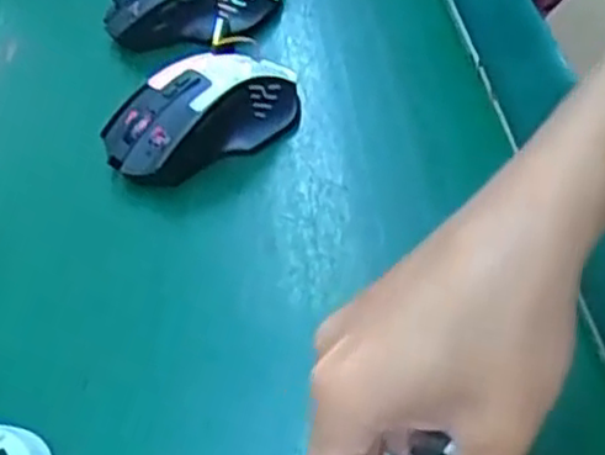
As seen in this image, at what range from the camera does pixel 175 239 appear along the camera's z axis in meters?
0.47

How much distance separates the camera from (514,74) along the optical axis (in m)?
0.50

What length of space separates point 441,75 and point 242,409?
24.7 cm

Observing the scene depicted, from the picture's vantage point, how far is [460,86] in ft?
1.70

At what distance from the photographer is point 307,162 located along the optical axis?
48.3 cm

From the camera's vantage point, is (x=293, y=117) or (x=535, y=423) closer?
(x=535, y=423)

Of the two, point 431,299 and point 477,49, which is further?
point 477,49

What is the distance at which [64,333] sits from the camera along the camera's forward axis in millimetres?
460

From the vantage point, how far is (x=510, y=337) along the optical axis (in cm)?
25.8

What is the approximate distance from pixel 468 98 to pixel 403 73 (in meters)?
0.05

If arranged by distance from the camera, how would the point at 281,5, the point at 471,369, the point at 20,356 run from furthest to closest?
1. the point at 281,5
2. the point at 20,356
3. the point at 471,369

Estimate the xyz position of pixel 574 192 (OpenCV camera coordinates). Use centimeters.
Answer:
(8.3, -1.0, 26.1)

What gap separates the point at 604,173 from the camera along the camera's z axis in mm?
266

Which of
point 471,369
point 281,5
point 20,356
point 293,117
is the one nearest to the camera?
point 471,369

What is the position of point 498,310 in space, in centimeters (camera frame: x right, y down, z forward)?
(5.8, 2.4, 25.7)

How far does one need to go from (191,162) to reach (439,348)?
0.844ft

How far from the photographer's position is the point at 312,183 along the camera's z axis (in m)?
0.47

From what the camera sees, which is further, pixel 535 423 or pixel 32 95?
pixel 32 95

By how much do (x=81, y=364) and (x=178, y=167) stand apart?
0.378 feet

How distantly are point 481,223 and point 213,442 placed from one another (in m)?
0.17

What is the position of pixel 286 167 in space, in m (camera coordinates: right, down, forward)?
(-0.009, -0.033, 0.483)

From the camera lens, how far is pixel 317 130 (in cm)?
50.6

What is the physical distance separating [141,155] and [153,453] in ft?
0.56
